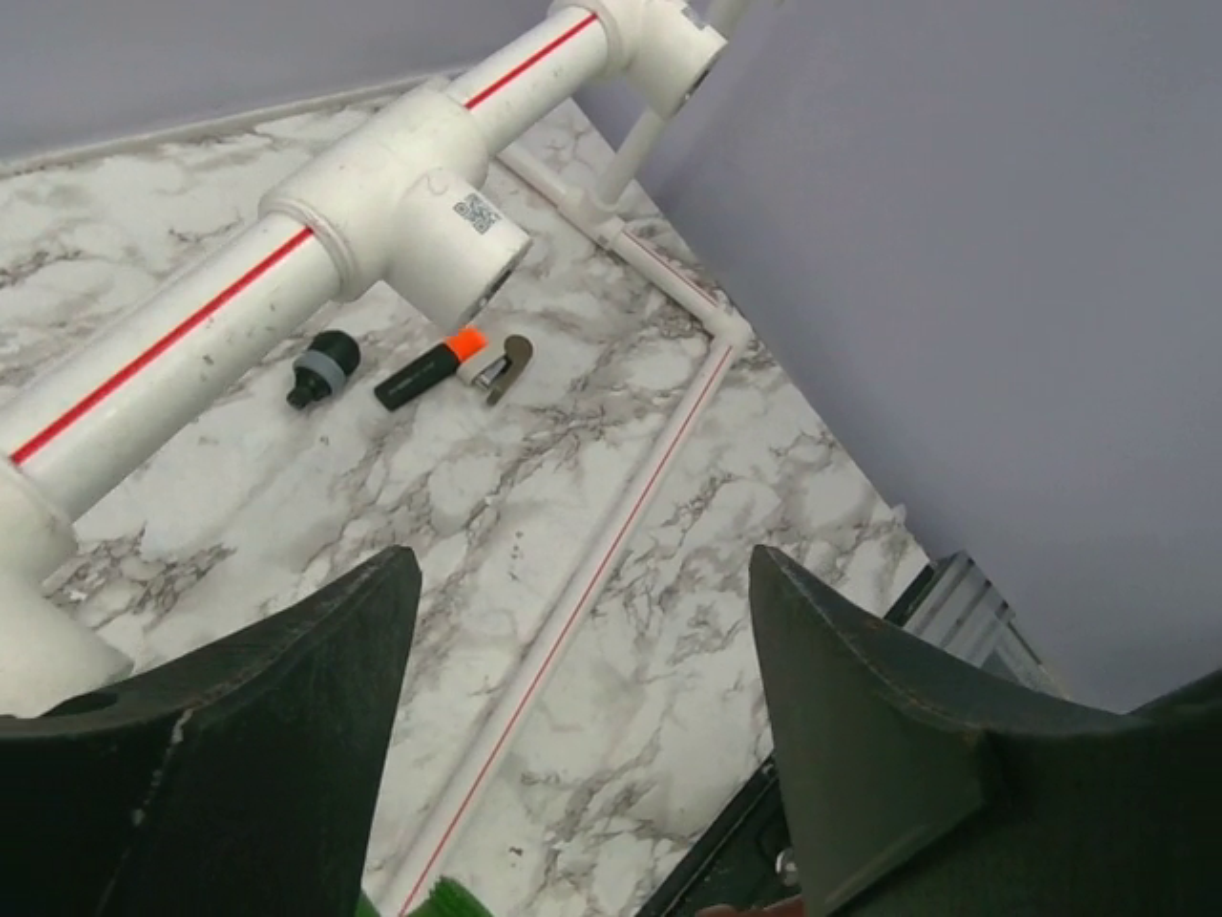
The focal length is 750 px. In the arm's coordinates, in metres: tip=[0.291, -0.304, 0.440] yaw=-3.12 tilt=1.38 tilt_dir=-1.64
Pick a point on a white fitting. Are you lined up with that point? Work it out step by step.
White fitting: pixel (461, 249)
Going straight down, the gripper lands at: (332, 766)
Offset right in the picture ≈ -0.028 m (as if seen from straight overhead; perspective puts the point's pixel right of the landing spot)
Offset up in the picture ≈ 0.092 m
Picture right, in the arm's axes = (cos(yaw), sin(yaw)) = (cos(-3.12), sin(-3.12)) = (-1.000, -0.022)
Picture up, in the arm's axes = (-sin(yaw), cos(yaw)) = (0.022, -1.000)
Move = offset right * picture right + offset up * picture up = -0.028 * (-1.000, -0.022) + 0.092 * (0.022, -1.000) = (0.030, -0.091) m
New position = tip + move = (0.291, -0.304) + (0.030, -0.091) = (0.321, -0.395) m
Length of the move = sqrt(0.030^2 + (-0.091)^2) = 0.096 m
Lined up (within 0.02 m)? 0.096 >= 0.02, so no
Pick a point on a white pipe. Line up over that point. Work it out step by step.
White pipe: pixel (107, 409)
Going straight down, the gripper lands at: (332, 766)
Offset right in the picture ≈ -0.093 m
Offset up in the picture ≈ 0.027 m
Picture right, in the arm's axes = (cos(yaw), sin(yaw)) = (cos(-3.12), sin(-3.12)) = (-1.000, -0.022)
Picture up, in the arm's axes = (-sin(yaw), cos(yaw)) = (0.022, -1.000)
Move = offset right * picture right + offset up * picture up = -0.093 * (-1.000, -0.022) + 0.027 * (0.022, -1.000) = (0.094, -0.025) m
New position = tip + move = (0.291, -0.304) + (0.094, -0.025) = (0.385, -0.329) m
Length of the move = sqrt(0.094^2 + (-0.025)^2) = 0.097 m
Already lined up (within 0.02 m)? 0.097 >= 0.02, so no
